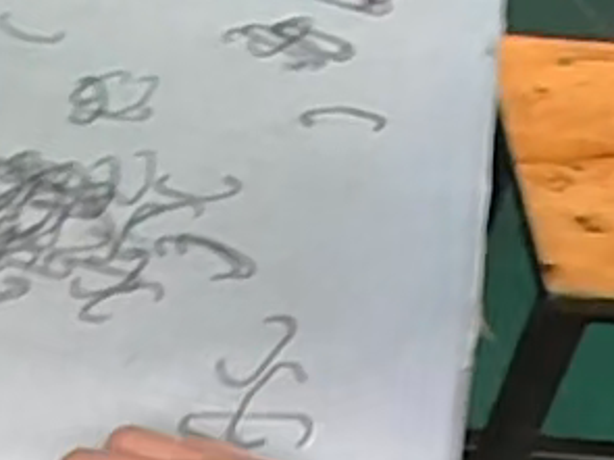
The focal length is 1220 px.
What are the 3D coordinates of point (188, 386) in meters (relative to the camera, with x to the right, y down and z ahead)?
(-0.046, 0.061, 0.470)

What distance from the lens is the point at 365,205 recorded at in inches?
22.41

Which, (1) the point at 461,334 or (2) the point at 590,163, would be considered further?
(2) the point at 590,163

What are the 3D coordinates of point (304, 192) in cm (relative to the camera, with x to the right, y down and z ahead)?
(-0.1, -1.7, 57.2)

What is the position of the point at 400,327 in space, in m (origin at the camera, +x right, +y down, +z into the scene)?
(0.038, 0.041, 0.510)

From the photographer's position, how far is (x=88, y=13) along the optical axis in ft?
2.177

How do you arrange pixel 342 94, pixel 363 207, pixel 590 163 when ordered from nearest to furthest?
1. pixel 363 207
2. pixel 342 94
3. pixel 590 163

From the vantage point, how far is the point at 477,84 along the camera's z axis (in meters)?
0.669

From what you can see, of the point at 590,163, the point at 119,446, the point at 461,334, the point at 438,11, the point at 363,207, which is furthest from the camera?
the point at 590,163

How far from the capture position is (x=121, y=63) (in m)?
0.626

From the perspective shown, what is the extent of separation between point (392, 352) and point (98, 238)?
136 mm

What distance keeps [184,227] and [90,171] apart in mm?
56

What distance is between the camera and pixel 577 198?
0.876 meters

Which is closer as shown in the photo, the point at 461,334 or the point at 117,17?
the point at 461,334

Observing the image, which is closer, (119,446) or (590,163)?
(119,446)

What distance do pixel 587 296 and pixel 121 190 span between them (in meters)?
0.367

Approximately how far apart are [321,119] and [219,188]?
3.16 inches

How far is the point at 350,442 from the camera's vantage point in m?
0.458

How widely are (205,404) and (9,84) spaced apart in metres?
0.224

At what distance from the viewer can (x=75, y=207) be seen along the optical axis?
1.767ft

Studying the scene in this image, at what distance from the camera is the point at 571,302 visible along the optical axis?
2.637 ft

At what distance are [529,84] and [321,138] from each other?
0.396 meters

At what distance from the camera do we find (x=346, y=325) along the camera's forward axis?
0.508 meters
